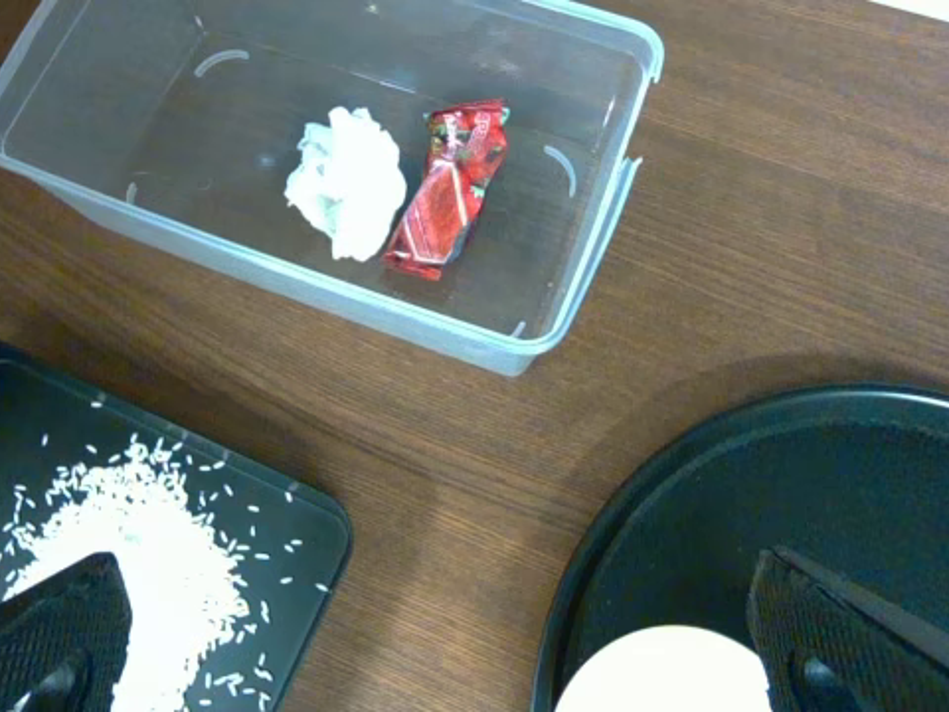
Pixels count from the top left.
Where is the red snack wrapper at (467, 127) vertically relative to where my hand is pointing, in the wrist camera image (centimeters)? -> up: 2.6
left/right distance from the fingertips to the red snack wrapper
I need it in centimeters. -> right: 1.5
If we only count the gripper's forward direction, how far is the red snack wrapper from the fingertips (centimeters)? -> 34.5
